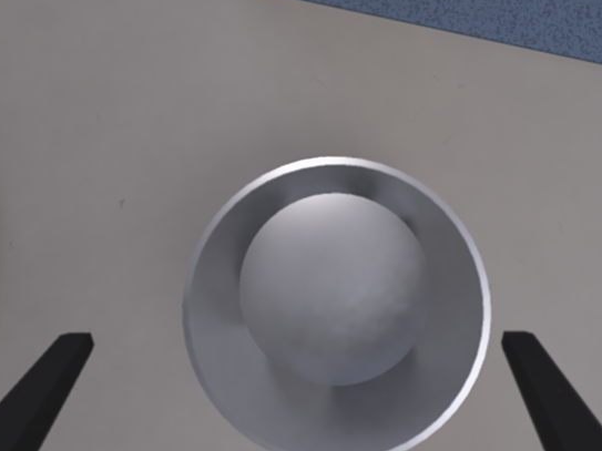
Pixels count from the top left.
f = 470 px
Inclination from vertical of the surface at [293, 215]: 90°
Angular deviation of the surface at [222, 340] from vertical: 4°
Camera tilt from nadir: 4°
